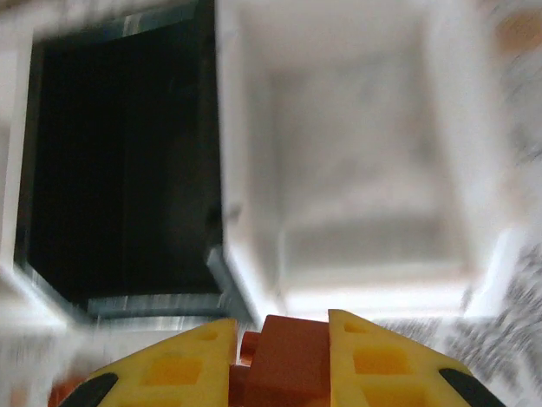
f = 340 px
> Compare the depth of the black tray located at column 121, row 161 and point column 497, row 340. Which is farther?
black tray located at column 121, row 161
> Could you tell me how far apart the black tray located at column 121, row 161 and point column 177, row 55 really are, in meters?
0.092
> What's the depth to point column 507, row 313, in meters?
0.187
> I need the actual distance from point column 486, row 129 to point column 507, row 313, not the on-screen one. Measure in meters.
0.115
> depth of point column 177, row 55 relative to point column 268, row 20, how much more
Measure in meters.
0.029
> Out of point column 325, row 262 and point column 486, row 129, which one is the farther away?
point column 325, row 262
